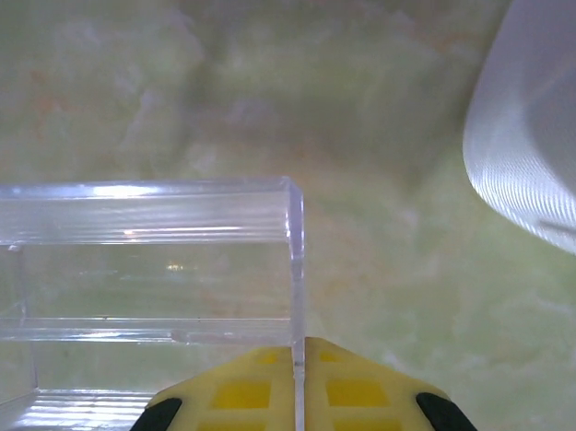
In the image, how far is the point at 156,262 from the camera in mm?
160

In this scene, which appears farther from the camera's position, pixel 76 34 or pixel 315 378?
pixel 76 34

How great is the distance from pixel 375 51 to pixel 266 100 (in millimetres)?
48

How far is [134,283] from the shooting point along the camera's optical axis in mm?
163

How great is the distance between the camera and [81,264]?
0.164 meters

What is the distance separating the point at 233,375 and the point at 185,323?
99 mm

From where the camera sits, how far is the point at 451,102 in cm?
14.1

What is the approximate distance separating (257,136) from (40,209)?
0.341 feet

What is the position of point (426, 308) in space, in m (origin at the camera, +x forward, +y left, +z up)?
(0.152, -0.059, -0.040)

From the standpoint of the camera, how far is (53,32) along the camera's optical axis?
153mm

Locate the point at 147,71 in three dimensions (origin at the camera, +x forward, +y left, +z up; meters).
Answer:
(0.151, 0.059, 0.061)

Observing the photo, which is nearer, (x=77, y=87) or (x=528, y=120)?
(x=528, y=120)

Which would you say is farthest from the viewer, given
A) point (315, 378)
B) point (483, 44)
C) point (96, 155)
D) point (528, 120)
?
point (96, 155)

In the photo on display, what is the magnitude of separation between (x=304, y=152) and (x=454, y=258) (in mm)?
77

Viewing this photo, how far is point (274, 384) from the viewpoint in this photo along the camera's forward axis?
68 mm

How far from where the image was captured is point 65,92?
0.156 meters

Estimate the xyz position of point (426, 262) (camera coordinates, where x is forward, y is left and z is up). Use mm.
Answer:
(150, -58, -20)

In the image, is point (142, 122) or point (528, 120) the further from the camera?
point (142, 122)

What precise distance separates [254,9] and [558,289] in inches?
6.67

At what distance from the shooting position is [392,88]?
14.3 centimetres

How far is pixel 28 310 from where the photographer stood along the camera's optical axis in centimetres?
17.0

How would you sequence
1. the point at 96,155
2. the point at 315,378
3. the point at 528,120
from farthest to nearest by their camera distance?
the point at 96,155 > the point at 528,120 > the point at 315,378

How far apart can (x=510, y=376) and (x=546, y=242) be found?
0.196ft
